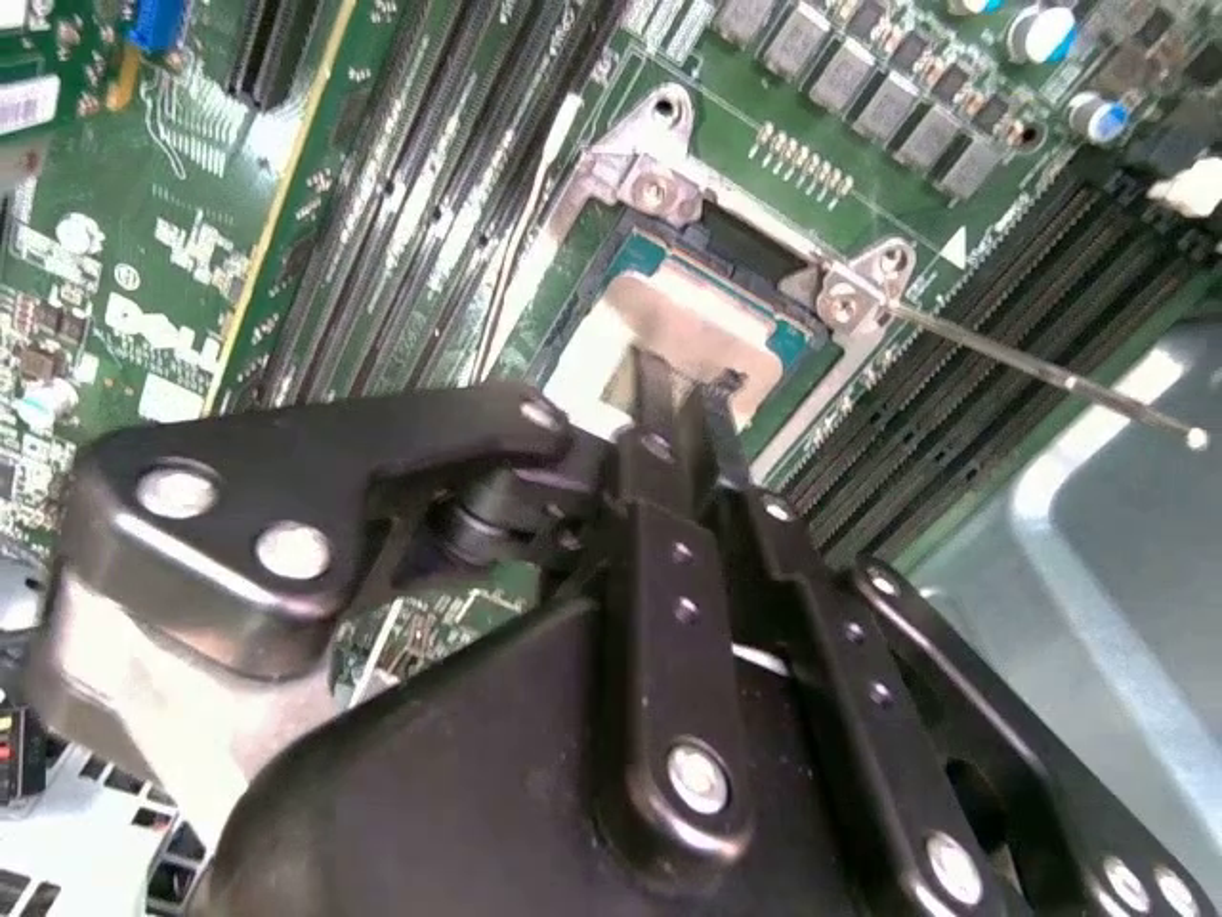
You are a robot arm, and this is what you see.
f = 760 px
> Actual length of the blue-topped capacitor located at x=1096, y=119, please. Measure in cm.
1.1
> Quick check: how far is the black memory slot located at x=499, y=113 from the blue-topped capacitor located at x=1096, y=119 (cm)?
10.9
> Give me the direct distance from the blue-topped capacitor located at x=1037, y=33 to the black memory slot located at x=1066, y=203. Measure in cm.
3.3
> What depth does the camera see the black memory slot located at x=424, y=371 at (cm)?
17.1
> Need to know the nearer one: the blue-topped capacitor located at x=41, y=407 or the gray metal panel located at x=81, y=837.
blue-topped capacitor
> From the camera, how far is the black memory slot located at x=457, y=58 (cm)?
13.7
